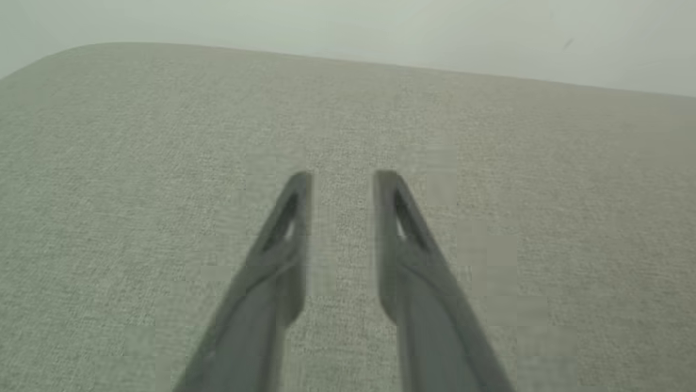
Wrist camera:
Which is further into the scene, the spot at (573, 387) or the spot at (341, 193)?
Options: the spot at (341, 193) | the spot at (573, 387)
the spot at (341, 193)
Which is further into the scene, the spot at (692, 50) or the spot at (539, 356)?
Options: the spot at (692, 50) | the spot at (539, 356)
the spot at (692, 50)
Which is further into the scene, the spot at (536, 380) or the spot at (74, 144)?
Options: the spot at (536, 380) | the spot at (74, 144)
the spot at (74, 144)
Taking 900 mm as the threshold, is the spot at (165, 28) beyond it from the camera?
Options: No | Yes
No
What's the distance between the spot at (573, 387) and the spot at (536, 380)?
15 mm
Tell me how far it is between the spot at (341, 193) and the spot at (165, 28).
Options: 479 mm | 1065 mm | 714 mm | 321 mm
479 mm
